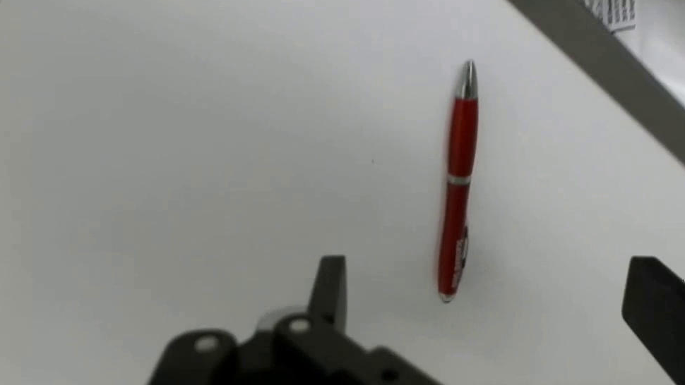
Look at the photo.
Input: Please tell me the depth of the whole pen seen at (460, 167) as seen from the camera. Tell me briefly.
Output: Estimated at 252 millimeters.
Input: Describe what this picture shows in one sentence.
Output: A red pen with a silver tip lies on a plain white surface, with parts of a black gripper visible at the bottom and right edges.
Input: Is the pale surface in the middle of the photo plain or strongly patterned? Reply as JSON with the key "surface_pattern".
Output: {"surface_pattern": "plain"}
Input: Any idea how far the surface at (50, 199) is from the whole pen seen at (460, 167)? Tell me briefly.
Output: Around 200 millimeters.
